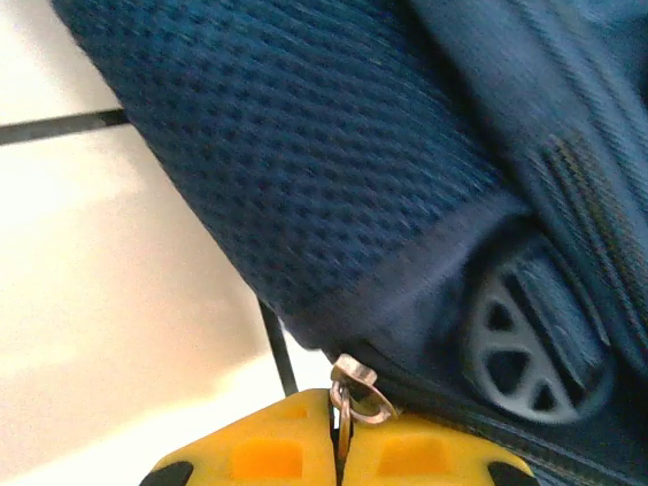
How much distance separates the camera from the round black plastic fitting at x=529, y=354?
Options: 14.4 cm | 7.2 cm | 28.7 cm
7.2 cm
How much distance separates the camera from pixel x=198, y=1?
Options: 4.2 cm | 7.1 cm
7.1 cm
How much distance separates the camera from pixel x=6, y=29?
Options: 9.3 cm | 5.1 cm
9.3 cm
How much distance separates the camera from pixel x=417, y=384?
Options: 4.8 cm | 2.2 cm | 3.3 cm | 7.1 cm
7.1 cm
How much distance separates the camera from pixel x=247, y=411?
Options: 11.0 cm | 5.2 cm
11.0 cm
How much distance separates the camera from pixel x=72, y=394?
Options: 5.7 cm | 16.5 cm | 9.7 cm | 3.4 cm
9.7 cm
